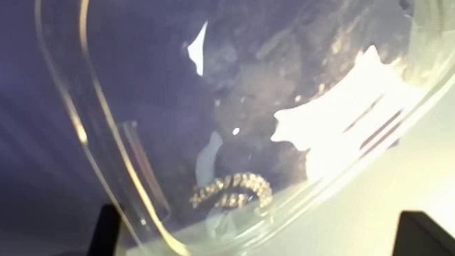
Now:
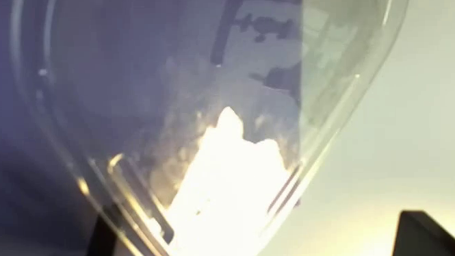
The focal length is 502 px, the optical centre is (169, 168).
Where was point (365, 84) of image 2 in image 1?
out of view
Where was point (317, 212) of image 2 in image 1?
[413, 153]
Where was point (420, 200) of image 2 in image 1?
out of view
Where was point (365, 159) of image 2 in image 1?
out of view
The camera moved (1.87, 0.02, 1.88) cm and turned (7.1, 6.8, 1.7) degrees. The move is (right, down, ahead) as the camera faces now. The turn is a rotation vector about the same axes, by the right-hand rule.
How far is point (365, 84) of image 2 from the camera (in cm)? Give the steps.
In image 1: out of view, so can't triangulate
Depth by eye ≈ 23.2 cm
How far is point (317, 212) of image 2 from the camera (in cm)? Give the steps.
In image 1: (413, 153)
Lens distortion: small
Without the rotation = (413, 153) rotated by (-7.1, -6.8, -1.7) degrees = (344, 209)
Disparity in x = 344 − 317 = 27 px
Pixels from centre = 344 − 169 = 175 px
Depth = (focal length × move right − pixels from centre × move ahead) / disparity = (502 × 1.87 − 175 × 1.88) / 27 = (938.74 − 329) / 27 = 609.74 / 27 = 22.6 cm
